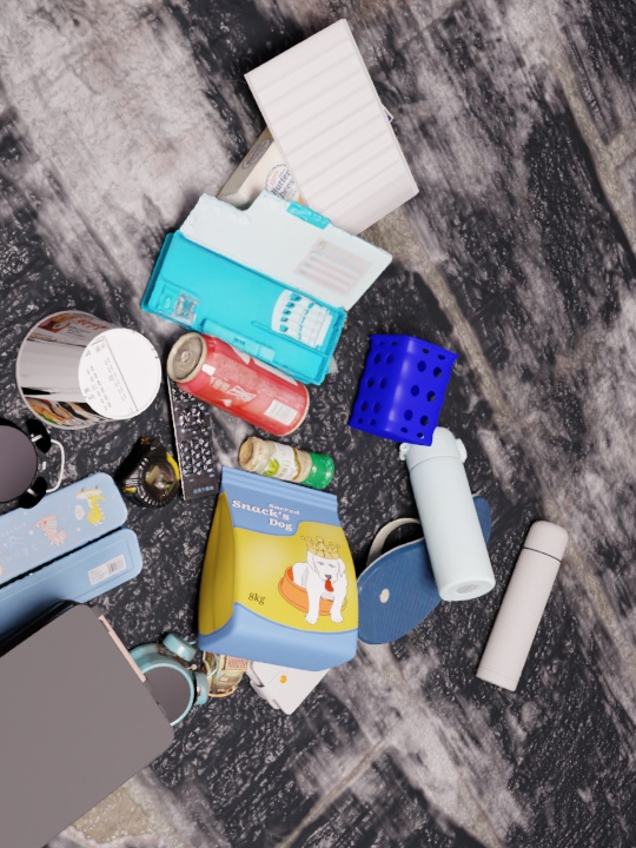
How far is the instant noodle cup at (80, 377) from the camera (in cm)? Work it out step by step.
Opposite edges: (16, 370), (162, 370)
True size across the view ≈ 14.5 cm
Size in the image = 162 − 16 = 146 px
Focal length ≈ 1080 px
Depth = focal length × true size / size in the image = 1080 × 14.5 / 146 = 107.3 cm
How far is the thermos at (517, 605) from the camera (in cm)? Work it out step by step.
Opposite edges: (554, 523), (494, 685)
True size across the view ≈ 22.8 cm
Size in the image = √((554 − 494)² + (685 − 523)²) = 173 px
Depth = focal length × true size / size in the image = 1080 × 22.8 / 173 = 142.3 cm
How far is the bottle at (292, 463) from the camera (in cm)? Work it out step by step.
Opposite edges: (238, 450), (334, 475)
True size across the view ≈ 11.3 cm
Size in the image = √((334 − 238)² + (475 − 450)²) = 99 px
Depth = focal length × true size / size in the image = 1080 × 11.3 / 99 = 123.3 cm
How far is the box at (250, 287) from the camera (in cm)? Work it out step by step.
Opposite edges: (165, 236), (346, 319)
True size across the view ≈ 21.6 cm
Size in the image = √((346 − 165)² + (319 − 236)²) = 199 px
Depth = focal length × true size / size in the image = 1080 × 21.6 / 199 = 117.2 cm
